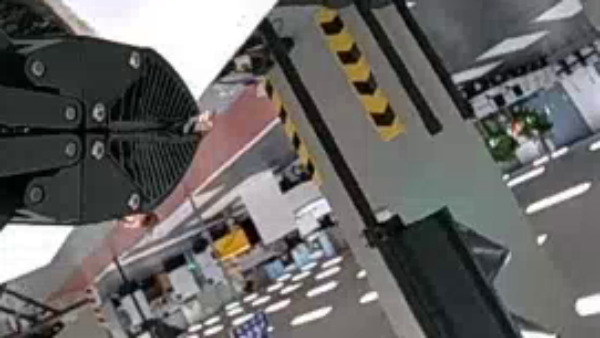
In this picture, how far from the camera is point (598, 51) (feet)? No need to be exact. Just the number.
42
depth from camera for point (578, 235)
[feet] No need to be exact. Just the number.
19
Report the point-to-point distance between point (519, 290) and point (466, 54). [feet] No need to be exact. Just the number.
13
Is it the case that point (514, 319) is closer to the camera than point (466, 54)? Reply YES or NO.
YES
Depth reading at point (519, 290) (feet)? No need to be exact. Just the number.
8
